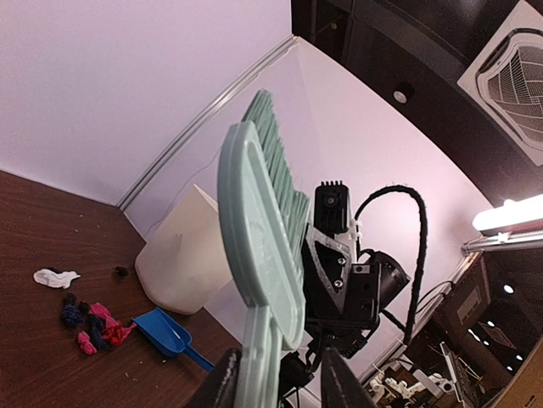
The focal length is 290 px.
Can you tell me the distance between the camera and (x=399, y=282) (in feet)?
1.024

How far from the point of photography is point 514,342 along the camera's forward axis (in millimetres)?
2590

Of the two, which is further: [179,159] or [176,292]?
[179,159]

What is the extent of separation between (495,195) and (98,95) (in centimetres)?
317.8

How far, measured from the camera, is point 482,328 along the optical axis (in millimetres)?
3105

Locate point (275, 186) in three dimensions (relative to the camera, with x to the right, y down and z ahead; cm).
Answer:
(-0.2, -1.3, 14.5)

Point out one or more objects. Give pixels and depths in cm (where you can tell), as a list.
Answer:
- blue dustpan [161, 331]: 52.6 cm
- table [33, 357]

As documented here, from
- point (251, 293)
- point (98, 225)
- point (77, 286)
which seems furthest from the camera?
point (98, 225)

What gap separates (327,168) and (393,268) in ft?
2.169

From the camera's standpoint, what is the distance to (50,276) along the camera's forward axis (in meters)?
0.349

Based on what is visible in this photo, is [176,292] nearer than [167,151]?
Yes

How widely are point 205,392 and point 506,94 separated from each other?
2165mm

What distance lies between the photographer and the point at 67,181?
0.639m

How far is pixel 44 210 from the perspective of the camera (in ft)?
1.571

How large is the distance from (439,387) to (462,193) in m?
0.644

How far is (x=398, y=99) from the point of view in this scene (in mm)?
2366

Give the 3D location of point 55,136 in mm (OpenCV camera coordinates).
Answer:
(-529, -180, 519)

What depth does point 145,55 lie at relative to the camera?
0.593m
